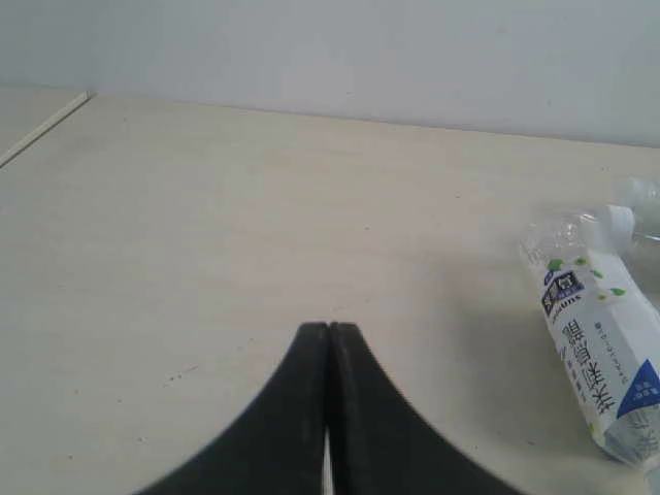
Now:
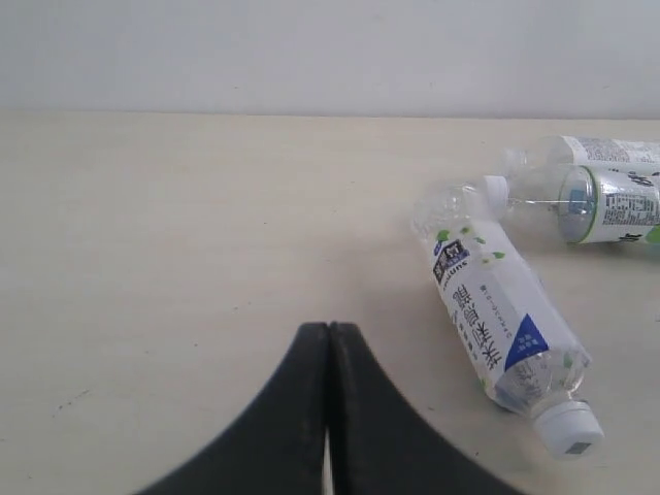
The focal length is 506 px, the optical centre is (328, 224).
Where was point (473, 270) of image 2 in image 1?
[588, 305]
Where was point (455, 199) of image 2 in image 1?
[570, 227]
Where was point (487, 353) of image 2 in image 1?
[598, 396]
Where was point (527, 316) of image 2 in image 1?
[647, 362]
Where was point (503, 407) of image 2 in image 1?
[612, 456]
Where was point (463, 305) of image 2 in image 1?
[573, 342]
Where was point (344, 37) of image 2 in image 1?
[463, 52]
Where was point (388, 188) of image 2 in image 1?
[496, 208]
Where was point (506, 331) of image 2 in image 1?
[622, 376]
